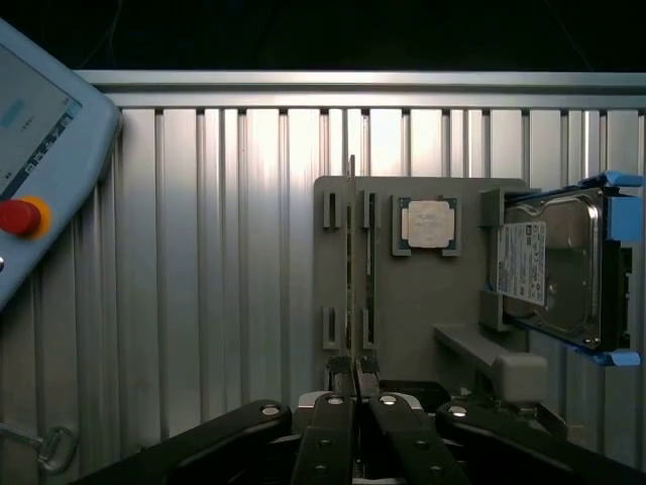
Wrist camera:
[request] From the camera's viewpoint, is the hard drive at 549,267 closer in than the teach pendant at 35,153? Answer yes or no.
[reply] yes
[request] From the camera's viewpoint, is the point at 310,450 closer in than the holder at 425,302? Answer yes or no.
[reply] yes
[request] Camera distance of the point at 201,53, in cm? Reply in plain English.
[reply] Relative to the camera, the point at 201,53 sits at a depth of 117 cm.
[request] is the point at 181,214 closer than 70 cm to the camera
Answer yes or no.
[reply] yes
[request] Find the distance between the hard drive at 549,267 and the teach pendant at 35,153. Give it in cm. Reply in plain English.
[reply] Between the hard drive at 549,267 and the teach pendant at 35,153, the distance is 43 cm.
